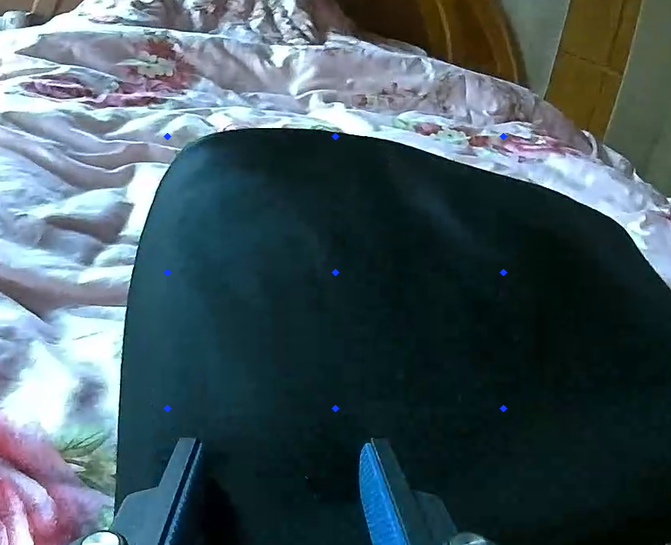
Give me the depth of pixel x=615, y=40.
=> 1670 mm.
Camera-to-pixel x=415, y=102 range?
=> Roughly 716 mm from the viewpoint.
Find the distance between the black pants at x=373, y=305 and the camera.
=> Estimated at 175 mm.
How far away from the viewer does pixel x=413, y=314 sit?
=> About 177 mm from the camera.
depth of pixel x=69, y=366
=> That's 178 mm.
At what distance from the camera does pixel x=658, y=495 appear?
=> The camera is 139 mm from pixel x=658, y=495.
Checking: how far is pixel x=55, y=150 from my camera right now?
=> Its depth is about 325 mm.
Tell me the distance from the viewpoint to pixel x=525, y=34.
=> Close to 1965 mm.
